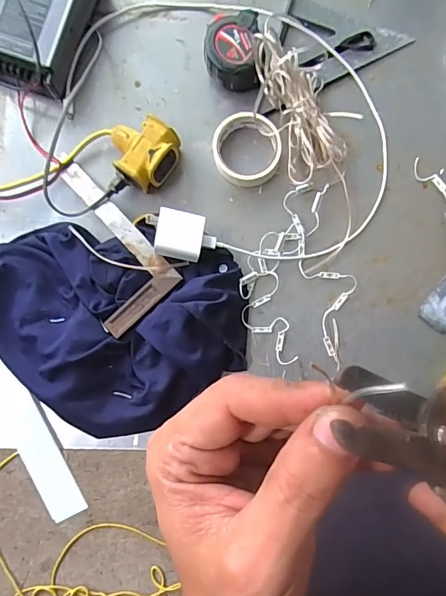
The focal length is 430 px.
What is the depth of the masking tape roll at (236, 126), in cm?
56.8
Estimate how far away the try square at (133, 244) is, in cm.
55.3
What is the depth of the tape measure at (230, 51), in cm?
56.1
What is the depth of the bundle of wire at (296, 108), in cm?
55.8
